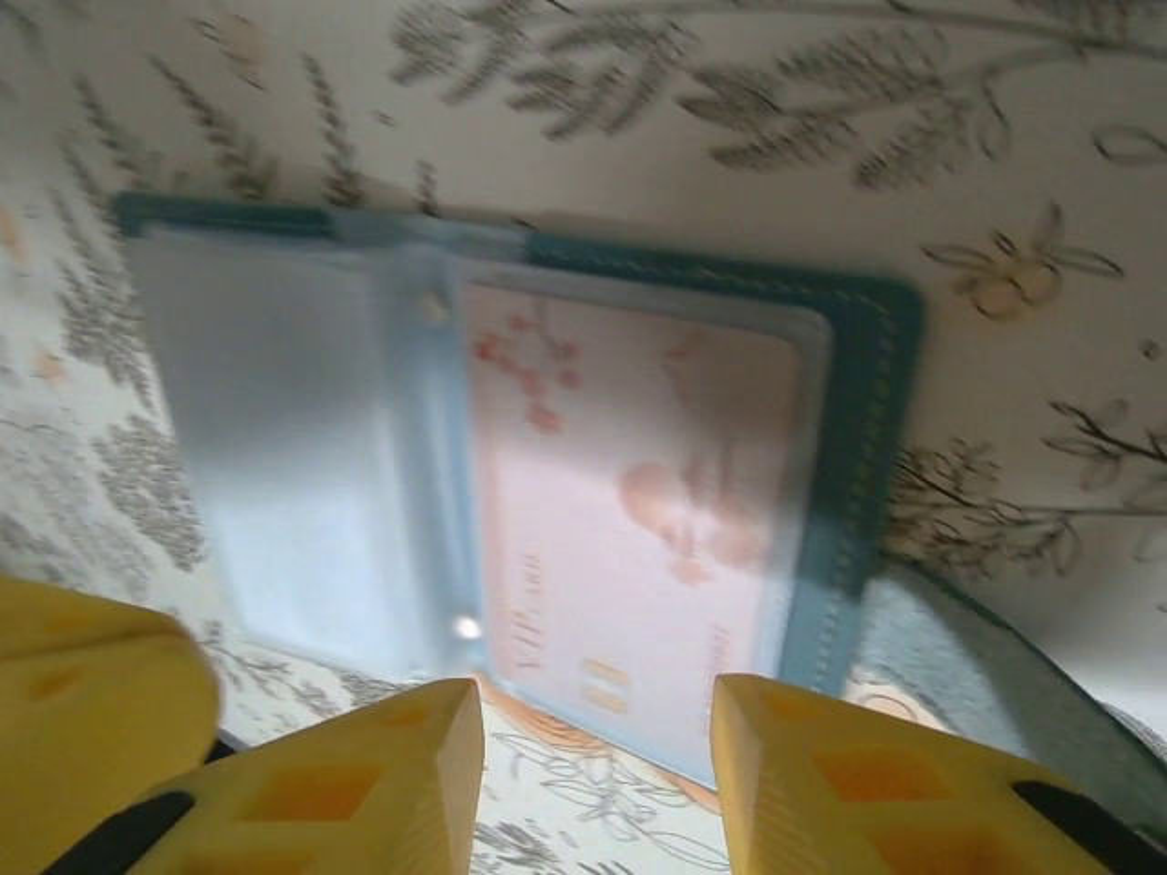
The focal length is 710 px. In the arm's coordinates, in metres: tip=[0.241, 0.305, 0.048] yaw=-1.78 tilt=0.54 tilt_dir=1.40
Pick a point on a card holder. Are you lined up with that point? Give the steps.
Card holder: at (580, 473)
Spot straight below the gripper: (692, 580)
Gap right in the picture ≈ -0.020 m
Gap up in the picture ≈ 0.015 m
Picture right, in the arm's axes = (cos(yaw), sin(yaw)) = (cos(-1.78), sin(-1.78)) = (-0.208, -0.978)
Picture up, in the arm's axes = (-sin(yaw), cos(yaw)) = (0.978, -0.208)
Move = gap right · picture right + gap up · picture up = -0.020 · (-0.208, -0.978) + 0.015 · (0.978, -0.208) = (0.019, 0.016) m
Goal = tip + move = (0.241, 0.305) + (0.019, 0.016) = (0.260, 0.321) m
Distance to move = √(0.019² + 0.016²) = 0.025 m
Lined up (within 0.02 m)? 0.025 ≥ 0.02, so no
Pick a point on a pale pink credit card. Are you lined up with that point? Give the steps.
Pale pink credit card: at (633, 432)
Spot straight below the gripper: (692, 580)
Gap right in the picture ≈ -0.010 m
Gap up in the picture ≈ 0.024 m
Picture right, in the arm's axes = (cos(yaw), sin(yaw)) = (cos(-1.78), sin(-1.78)) = (-0.208, -0.978)
Picture up, in the arm's axes = (-sin(yaw), cos(yaw)) = (0.978, -0.208)
Move = gap right · picture right + gap up · picture up = -0.010 · (-0.208, -0.978) + 0.024 · (0.978, -0.208) = (0.026, 0.005) m
Goal = tip + move = (0.241, 0.305) + (0.026, 0.005) = (0.267, 0.310) m
Distance to move = √(0.026² + 0.005²) = 0.026 m
Lined up (within 0.02 m)? 0.026 ≥ 0.02, so no
